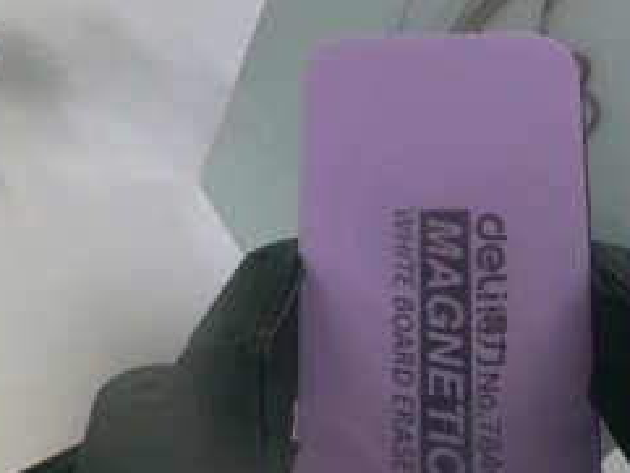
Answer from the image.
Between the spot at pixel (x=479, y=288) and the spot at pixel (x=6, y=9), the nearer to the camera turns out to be the spot at pixel (x=479, y=288).
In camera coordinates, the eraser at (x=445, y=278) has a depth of 8.6 cm.
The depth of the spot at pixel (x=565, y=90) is 8.6 cm.
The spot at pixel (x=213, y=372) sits 7.2 cm from the camera.
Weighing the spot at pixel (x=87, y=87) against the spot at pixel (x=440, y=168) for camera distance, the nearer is the spot at pixel (x=440, y=168).
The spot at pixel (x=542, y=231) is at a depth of 8.4 cm.
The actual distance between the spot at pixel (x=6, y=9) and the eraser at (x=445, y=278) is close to 42.5 cm.
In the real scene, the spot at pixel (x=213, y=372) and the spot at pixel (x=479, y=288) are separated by 4.1 cm, point to point.
